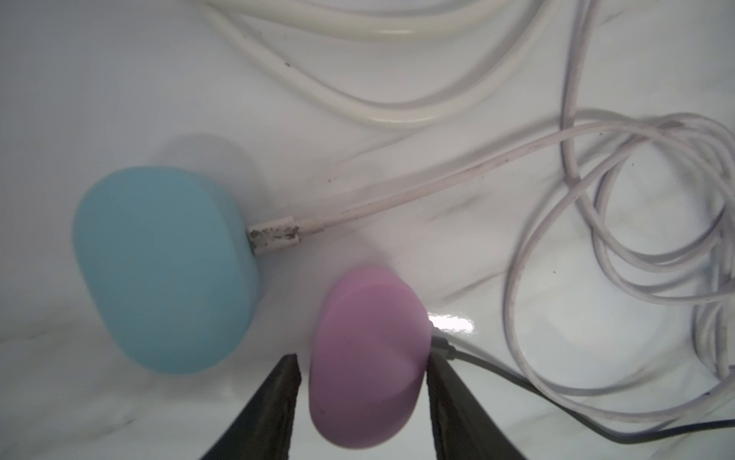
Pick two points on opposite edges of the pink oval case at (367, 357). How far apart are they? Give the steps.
True size ≈ 3.9 cm
Endpoints: (313, 346), (425, 370)
Apparent size = √((425 − 313)² + (370 − 346)²) = 115 px
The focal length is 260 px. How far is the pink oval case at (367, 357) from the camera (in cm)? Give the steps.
Depth = focal length × true size ÷ apparent size = 260 × 3.9 ÷ 115 = 8.8 cm
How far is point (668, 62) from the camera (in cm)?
11.5
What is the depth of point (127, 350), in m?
0.074
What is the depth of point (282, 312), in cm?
10.4
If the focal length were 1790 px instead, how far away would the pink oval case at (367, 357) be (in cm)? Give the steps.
Depth = focal length × true size ÷ apparent size = 1790 × 3.9 ÷ 115 = 60.7 cm
